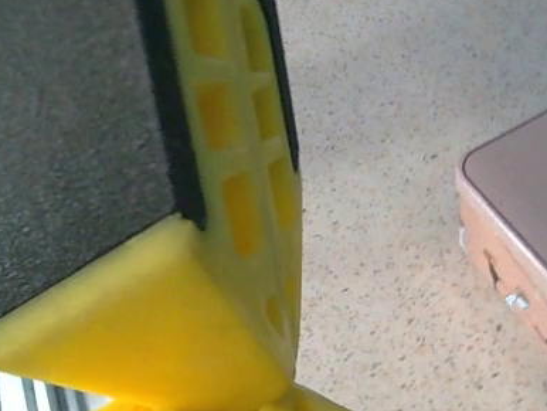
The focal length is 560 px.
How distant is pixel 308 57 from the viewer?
0.520 metres

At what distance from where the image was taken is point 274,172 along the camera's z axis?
0.279ft

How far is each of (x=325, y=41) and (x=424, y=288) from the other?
0.847 ft

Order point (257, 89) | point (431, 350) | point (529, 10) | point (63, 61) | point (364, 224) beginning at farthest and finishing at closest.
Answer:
point (529, 10), point (364, 224), point (431, 350), point (257, 89), point (63, 61)

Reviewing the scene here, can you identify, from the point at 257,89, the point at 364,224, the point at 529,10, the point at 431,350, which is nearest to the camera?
the point at 257,89

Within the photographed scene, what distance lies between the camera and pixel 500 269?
33.9cm

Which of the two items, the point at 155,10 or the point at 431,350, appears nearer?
the point at 155,10

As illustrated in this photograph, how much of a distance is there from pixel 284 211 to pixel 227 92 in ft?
0.087

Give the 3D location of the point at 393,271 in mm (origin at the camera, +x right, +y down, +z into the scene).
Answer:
(81, 45, 392)

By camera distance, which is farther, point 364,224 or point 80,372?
point 364,224

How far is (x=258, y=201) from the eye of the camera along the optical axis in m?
0.071

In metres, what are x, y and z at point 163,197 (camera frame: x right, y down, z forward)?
(-0.010, -0.001, 0.049)

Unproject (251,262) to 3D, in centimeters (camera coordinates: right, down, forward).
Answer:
(-0.3, 0.7, 6.8)

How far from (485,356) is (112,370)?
330mm

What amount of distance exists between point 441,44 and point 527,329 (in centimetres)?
25.2

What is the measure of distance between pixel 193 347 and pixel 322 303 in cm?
33.6

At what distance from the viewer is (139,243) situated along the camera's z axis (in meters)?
0.051

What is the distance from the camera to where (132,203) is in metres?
0.050

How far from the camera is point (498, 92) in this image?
448 millimetres

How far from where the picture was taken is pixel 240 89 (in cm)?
7.1

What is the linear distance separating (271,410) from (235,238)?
0.029 metres

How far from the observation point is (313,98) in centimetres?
49.2

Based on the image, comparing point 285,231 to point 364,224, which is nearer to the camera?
point 285,231
